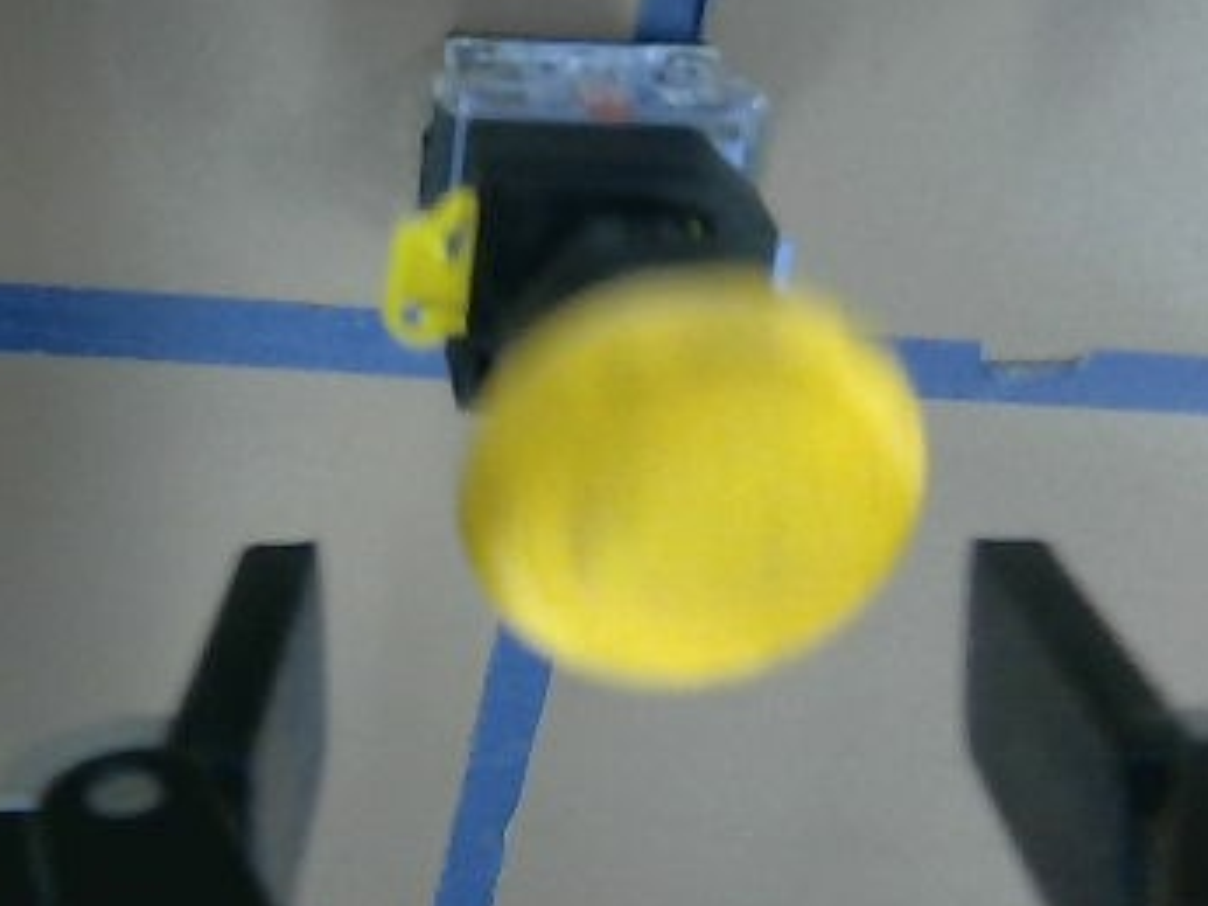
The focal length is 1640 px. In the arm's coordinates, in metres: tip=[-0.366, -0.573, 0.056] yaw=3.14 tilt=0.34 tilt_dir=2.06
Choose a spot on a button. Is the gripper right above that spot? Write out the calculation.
Button: at (684, 432)
Where the gripper would land: (551, 305)
Offset right in the picture: about -0.001 m
Offset up in the picture: about 0.034 m (measured in the arm's xy plane; from this camera angle, the point appears below the landing spot)
Picture right, in the arm's axes = (cos(yaw), sin(yaw)) = (cos(3.14), sin(3.14)) = (-1.000, 0.002)
Picture up, in the arm's axes = (-sin(yaw), cos(yaw)) = (-0.002, -1.000)
Move = offset right * picture right + offset up * picture up = -0.001 * (-1.000, 0.002) + 0.034 * (-0.002, -1.000) = (0.001, -0.034) m
Target = tip + move = (-0.366, -0.573) + (0.001, -0.034) = (-0.365, -0.607) m
Length of the move = sqrt(0.001^2 + (-0.034)^2) = 0.034 m
Lined up (within 0.02 m)? 0.034 >= 0.02, so no
